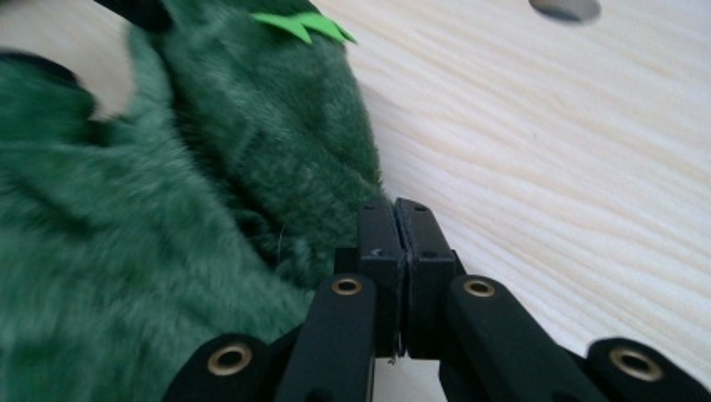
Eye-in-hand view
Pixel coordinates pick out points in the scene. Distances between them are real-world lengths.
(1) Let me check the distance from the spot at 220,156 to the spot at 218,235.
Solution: 3.2 centimeters
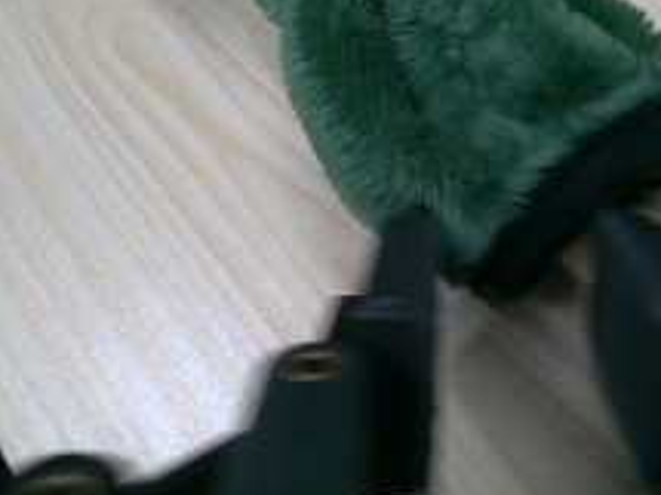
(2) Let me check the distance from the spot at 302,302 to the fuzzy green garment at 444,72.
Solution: 5.1 centimeters
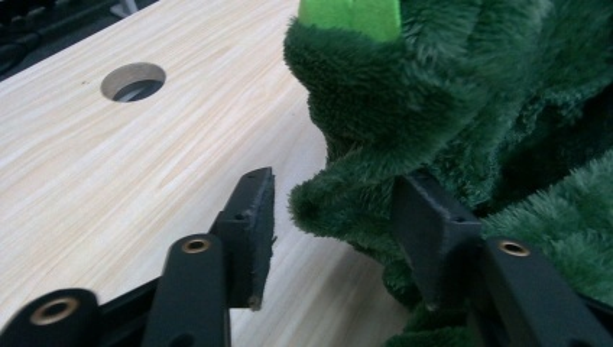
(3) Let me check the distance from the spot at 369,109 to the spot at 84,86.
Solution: 25.8 centimeters
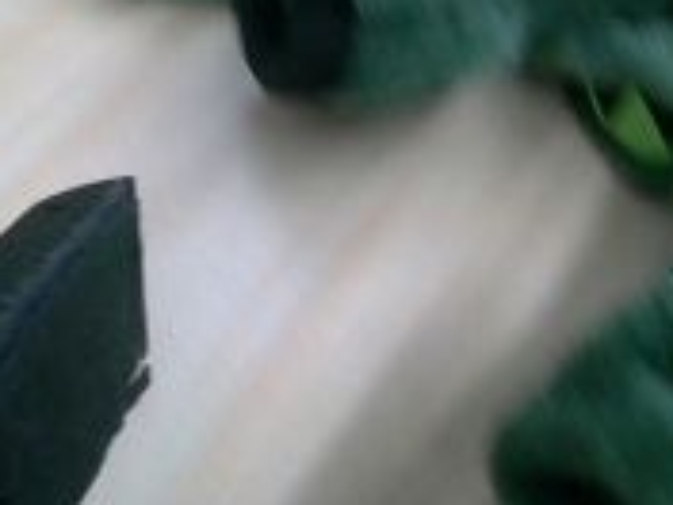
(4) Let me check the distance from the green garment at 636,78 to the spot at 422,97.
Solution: 4.9 centimeters
